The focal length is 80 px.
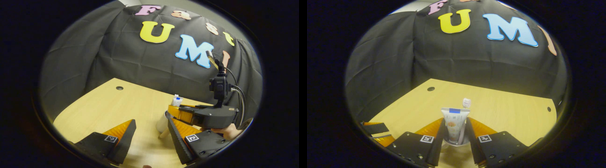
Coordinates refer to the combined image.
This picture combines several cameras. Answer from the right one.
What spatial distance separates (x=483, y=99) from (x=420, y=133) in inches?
13.58

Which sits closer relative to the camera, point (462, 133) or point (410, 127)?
point (462, 133)

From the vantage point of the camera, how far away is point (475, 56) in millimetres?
477

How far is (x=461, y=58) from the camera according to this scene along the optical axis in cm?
53.3

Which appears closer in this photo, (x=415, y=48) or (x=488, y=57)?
(x=488, y=57)

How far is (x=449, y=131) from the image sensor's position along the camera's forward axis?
111 millimetres

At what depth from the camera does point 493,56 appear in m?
0.418

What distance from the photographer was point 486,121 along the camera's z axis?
0.794 feet

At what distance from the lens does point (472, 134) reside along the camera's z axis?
7.9 cm

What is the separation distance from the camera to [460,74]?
59.1cm

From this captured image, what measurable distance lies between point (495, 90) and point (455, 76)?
0.345m

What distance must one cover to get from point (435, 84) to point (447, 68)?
190 millimetres

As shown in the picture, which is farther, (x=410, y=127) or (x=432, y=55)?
(x=432, y=55)

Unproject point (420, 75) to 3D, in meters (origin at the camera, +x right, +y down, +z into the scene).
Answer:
(-0.446, -0.153, 0.829)

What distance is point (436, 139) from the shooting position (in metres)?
0.065

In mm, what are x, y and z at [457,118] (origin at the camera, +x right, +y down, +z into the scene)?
(1, 61, 114)

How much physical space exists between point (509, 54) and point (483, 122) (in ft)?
1.537

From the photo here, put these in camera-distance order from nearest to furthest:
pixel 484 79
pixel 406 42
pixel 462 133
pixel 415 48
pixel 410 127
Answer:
1. pixel 462 133
2. pixel 410 127
3. pixel 484 79
4. pixel 406 42
5. pixel 415 48

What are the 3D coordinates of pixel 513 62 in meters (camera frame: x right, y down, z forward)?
(0.365, -0.172, 0.361)

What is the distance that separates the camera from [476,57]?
47.8 centimetres

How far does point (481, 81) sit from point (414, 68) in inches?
30.57

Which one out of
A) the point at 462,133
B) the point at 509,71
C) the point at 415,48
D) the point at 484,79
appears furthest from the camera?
the point at 415,48

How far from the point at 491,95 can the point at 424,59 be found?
28.78 inches
